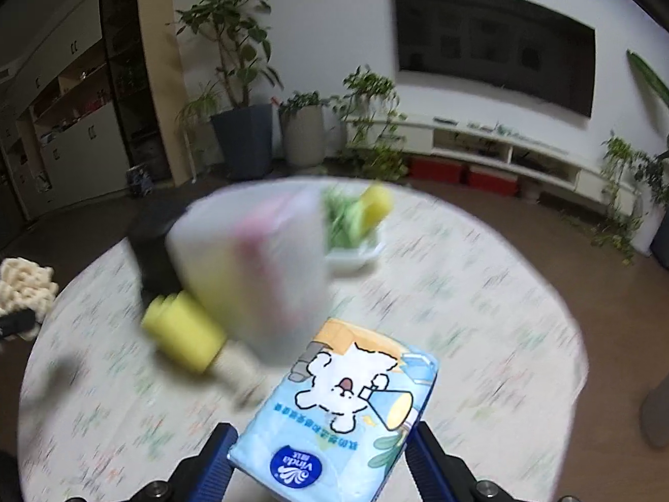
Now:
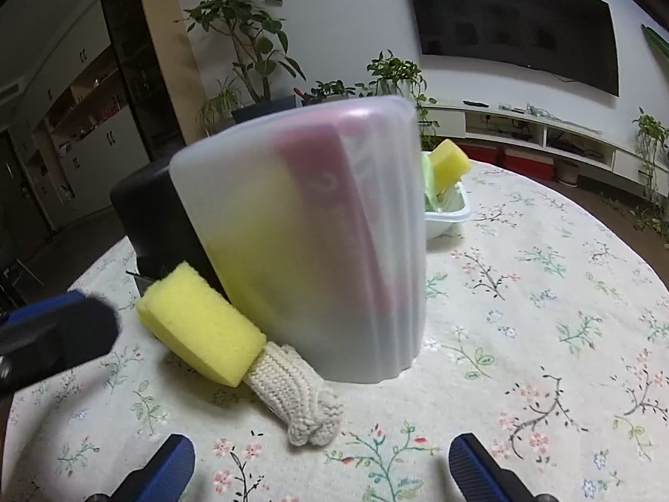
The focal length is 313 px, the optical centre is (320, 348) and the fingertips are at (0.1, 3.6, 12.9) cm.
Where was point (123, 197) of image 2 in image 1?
[135, 245]
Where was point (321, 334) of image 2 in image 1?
[255, 339]
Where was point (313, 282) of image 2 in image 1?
[250, 312]
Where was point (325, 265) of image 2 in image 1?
[255, 303]
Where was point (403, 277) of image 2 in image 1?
[302, 310]
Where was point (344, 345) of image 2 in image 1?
[267, 346]
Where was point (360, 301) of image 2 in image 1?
[275, 323]
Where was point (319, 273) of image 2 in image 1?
[253, 307]
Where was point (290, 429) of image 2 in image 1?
[235, 396]
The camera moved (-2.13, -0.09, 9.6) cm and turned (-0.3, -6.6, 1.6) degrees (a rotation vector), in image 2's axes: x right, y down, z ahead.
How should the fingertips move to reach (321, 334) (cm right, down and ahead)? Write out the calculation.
Same point in image 1: (255, 339)
Lens distortion: too large to triangulate
Estimated depth ≈ 14.0 cm
Right of the camera = (x - centre x) · depth / focal length = (321 - 320) · 14.0 / 313 = 0.0 cm
Down from the camera = (y - centre y) · depth / focal length = (334 - 348) · 14.0 / 313 = -0.6 cm
From the fingertips = (right, down, depth) - fingertips = (0.0, -0.6, 14.0) - (0.1, 3.6, 12.9) = (-0.1, -4.2, 1.1) cm
Between the fingers? no
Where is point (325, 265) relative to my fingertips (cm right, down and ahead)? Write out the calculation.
Same point in image 1: (255, 303)
Lens distortion: small
Without the rotation = (255, 303) rotated by (0.3, 6.6, -1.6) degrees = (291, 303)
Shift in y = 303 - 265 = 38 px
Pixels from centre = 303 - 348 = -45 px
Depth = (focal length · move down - pixels from centre · move ahead) / shift = (313 · (-0.09) - (-45) · 9.6) / 38 = (-28.17 - (-432)) / 38 = 403.83 / 38 = 10.6 cm
Right of the camera = (x - centre x) · depth / focal length = (325 - 320) · 10.6 / 313 = 0.2 cm
Down from the camera = (y - centre y) · depth / focal length = (265 - 348) · 10.6 / 313 = -2.8 cm
From the fingertips = (right, down, depth) - fingertips = (0.2, -2.8, 10.6) - (0.1, 3.6, 12.9) = (0.1, -6.4, -2.3) cm
Between the fingers? no
